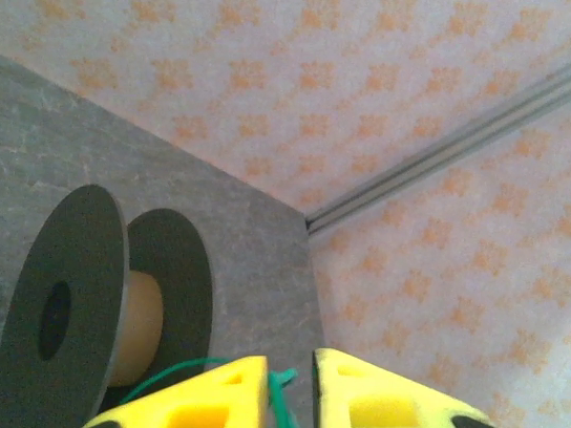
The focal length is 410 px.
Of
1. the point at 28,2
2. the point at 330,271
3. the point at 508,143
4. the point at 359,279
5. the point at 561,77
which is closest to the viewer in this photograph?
the point at 28,2

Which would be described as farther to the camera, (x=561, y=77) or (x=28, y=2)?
(x=561, y=77)

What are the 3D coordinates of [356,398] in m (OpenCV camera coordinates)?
(0.012, 0.031, 0.070)

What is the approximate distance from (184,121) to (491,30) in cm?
43.5

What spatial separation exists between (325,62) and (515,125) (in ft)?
1.09

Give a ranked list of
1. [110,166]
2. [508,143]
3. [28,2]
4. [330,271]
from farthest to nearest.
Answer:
[330,271] > [508,143] > [110,166] > [28,2]

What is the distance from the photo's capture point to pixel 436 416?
6.3 cm

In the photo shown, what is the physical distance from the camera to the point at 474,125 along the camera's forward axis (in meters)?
0.67

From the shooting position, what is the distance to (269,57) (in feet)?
1.74

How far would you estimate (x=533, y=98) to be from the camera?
62.4 cm

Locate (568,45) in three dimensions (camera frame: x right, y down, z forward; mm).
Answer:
(397, -236, 572)

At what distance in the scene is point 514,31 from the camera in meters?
0.54

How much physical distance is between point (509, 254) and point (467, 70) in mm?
276

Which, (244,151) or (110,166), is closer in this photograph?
(110,166)

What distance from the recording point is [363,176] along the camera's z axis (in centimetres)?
77.4

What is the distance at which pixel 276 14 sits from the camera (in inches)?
19.06

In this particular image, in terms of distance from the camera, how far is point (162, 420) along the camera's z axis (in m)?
0.07

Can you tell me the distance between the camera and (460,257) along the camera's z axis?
0.65 meters

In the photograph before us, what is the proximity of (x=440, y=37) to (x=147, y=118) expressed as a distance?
0.41 m

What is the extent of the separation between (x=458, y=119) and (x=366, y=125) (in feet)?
0.51

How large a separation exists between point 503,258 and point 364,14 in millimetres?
401

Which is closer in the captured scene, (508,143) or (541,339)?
(541,339)

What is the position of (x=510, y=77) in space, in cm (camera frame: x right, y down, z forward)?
(33.5, -20.4, 60.9)
